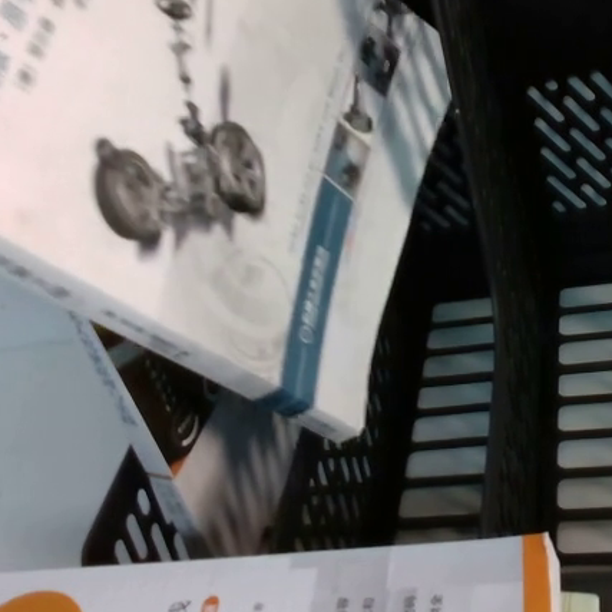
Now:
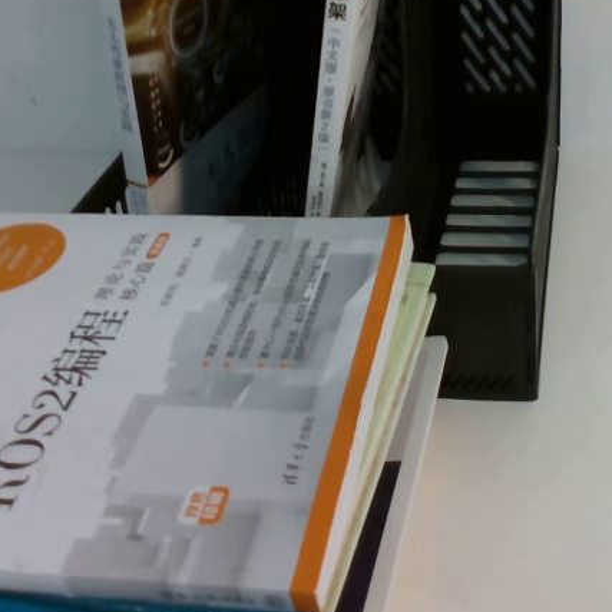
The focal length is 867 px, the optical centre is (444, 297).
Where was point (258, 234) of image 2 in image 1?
[339, 587]
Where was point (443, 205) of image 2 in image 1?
[552, 367]
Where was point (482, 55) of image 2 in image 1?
[570, 169]
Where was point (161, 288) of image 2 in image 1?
out of view
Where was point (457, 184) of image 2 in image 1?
[562, 329]
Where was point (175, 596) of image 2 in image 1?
out of view
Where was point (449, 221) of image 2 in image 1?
[563, 389]
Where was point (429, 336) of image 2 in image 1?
out of view
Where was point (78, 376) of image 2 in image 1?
out of view
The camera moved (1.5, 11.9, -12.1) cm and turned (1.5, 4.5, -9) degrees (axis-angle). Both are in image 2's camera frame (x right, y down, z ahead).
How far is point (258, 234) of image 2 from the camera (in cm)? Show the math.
Match in image 1: (339, 587)
Lens distortion: small
With the camera's turn undone = (339, 587) rotated by (-1.5, -4.5, 9) degrees = (221, 591)
Shift in y = 591 - 234 = 357 px
Pixels from centre = 591 - 297 = 294 px
Depth = (focal length * move down - pixels from centre * move ahead) / shift = (867 * 11.9 - 294 * (-12.1)) / 357 = (10317.3 - (-3557.4)) / 357 = 13874.7 / 357 = 38.9 cm
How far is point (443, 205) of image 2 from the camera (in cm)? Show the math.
Match in image 1: (552, 367)
Lens distortion: small
With the camera's turn undone = (552, 367) rotated by (-1.5, -4.5, 9) degrees = (470, 400)
Shift in y = 400 - 205 = 195 px
Pixels from centre = 400 - 297 = 103 px
Depth = (focal length * move down - pixels from centre * move ahead) / shift = (867 * 11.9 - 103 * (-12.1)) / 195 = (10317.3 - (-1246.3)) / 195 = 11563.6 / 195 = 59.3 cm
